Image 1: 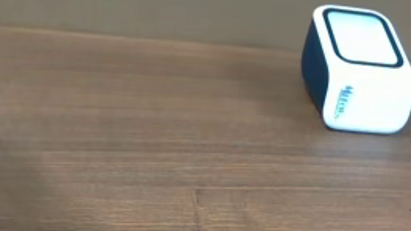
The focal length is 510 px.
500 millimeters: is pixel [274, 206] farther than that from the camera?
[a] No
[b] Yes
[a] No
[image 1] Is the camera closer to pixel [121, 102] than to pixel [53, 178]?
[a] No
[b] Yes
[a] No
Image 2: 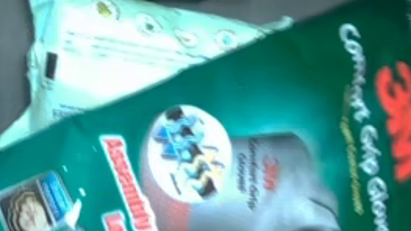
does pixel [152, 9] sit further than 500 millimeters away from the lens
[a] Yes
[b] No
[b] No
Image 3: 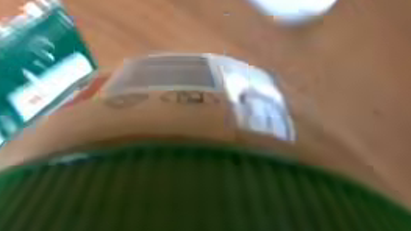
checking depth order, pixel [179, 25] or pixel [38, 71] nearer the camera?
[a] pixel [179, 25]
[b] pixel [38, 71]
[b] pixel [38, 71]
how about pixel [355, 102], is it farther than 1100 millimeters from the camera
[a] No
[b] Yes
[a] No
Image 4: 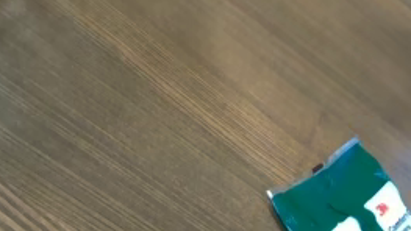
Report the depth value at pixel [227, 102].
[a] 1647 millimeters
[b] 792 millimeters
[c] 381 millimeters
[c] 381 millimeters
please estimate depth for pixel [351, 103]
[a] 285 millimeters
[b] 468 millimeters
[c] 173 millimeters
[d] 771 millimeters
[b] 468 millimeters
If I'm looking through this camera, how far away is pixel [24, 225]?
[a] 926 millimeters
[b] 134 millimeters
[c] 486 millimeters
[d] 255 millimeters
[d] 255 millimeters
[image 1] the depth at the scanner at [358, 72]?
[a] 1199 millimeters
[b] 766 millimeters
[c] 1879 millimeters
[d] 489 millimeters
[d] 489 millimeters
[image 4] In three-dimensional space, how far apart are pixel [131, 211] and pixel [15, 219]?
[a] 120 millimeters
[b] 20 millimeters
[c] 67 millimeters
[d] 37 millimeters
[c] 67 millimeters
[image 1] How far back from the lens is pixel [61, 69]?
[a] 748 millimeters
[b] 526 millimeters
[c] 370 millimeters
[b] 526 millimeters
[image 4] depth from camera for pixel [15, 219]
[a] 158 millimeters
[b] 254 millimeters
[b] 254 millimeters
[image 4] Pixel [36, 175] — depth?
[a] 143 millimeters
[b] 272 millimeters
[b] 272 millimeters
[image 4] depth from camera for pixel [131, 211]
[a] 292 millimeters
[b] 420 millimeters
[a] 292 millimeters
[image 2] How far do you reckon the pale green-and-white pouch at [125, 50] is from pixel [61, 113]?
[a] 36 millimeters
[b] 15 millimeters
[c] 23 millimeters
[a] 36 millimeters
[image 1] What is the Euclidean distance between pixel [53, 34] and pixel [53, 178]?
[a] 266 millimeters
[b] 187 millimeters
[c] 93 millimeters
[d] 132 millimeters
[a] 266 millimeters
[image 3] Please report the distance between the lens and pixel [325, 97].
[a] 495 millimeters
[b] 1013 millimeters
[a] 495 millimeters
